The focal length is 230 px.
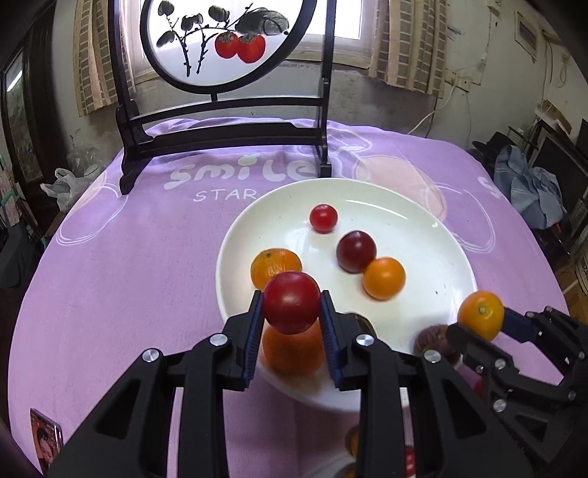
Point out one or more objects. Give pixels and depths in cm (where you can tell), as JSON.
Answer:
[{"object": "white plate", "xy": [404, 206], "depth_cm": 25.6}, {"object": "small card", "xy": [46, 439]}, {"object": "mandarin", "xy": [274, 266], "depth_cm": 17.5}, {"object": "yellow-orange tomato", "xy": [480, 314]}, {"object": "red cherry tomato", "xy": [323, 218], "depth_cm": 23.4}, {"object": "dark red tomato", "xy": [355, 251], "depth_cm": 19.6}]

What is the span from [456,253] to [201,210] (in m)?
0.31

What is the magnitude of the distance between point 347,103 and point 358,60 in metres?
0.22

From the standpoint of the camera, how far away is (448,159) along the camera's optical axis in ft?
1.28

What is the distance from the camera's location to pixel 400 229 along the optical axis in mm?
252

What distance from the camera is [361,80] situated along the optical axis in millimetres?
745

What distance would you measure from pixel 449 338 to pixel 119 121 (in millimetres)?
500

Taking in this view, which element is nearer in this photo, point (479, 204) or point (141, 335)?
point (141, 335)

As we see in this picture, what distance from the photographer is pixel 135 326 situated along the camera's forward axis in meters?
0.17

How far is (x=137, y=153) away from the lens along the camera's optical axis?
0.33 m

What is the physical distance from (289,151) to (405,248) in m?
0.25

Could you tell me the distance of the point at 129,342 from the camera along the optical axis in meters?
0.16

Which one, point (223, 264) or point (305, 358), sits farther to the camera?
point (223, 264)

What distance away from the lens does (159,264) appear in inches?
8.51

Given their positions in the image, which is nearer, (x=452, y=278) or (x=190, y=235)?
(x=452, y=278)

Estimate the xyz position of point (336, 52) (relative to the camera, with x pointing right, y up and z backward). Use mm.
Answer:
(186, 764, -656)

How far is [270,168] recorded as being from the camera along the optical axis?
332 millimetres

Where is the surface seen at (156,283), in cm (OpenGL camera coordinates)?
(-13.8, -4.3, -20.1)
